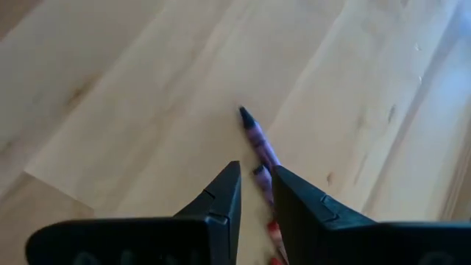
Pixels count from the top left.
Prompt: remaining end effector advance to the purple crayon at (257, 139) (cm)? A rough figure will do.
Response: 4 cm

